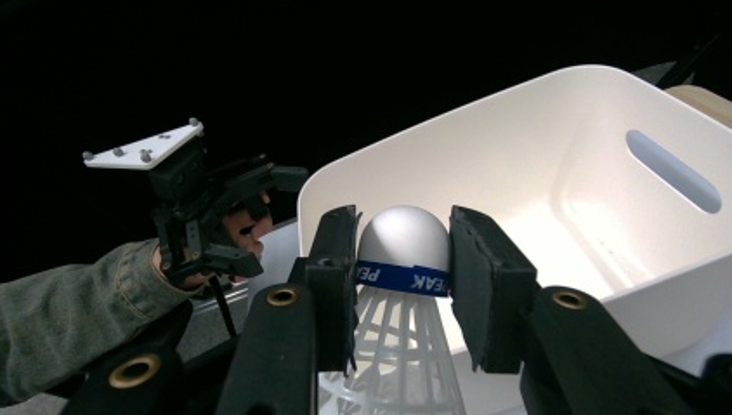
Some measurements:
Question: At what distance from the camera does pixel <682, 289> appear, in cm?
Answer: About 18.2 cm.

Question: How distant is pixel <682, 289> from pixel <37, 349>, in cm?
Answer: About 50.6 cm.

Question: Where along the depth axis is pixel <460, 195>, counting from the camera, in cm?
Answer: About 35.6 cm.

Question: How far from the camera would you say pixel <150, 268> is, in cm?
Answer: About 34.4 cm.

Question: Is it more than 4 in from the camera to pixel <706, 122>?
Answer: Yes.

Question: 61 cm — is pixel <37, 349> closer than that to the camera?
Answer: Yes.

